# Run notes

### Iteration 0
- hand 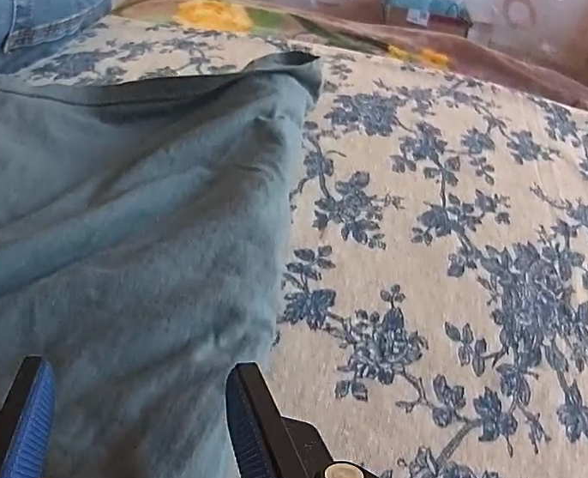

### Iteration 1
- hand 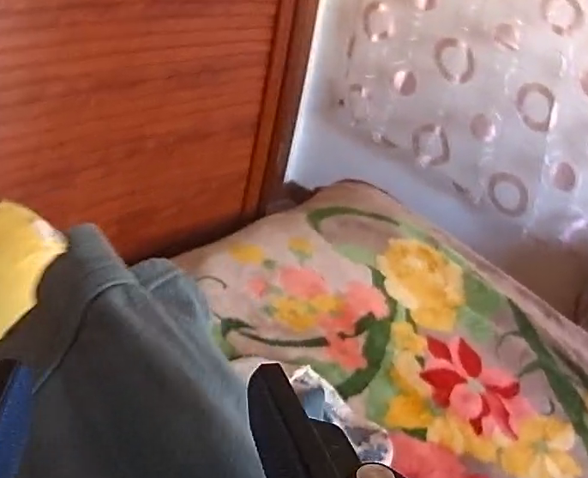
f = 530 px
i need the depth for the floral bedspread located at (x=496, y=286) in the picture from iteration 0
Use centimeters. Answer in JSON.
{"answer_cm": 23.0}
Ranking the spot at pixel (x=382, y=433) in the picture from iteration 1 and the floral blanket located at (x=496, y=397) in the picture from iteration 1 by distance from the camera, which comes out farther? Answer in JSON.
{"answer": "floral blanket located at (x=496, y=397) in the picture from iteration 1"}
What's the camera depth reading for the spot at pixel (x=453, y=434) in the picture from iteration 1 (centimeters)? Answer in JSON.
{"answer_cm": 75.3}
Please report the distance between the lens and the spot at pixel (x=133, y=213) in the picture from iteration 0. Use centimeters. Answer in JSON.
{"answer_cm": 20.9}
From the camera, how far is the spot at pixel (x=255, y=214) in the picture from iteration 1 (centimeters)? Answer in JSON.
{"answer_cm": 122.1}
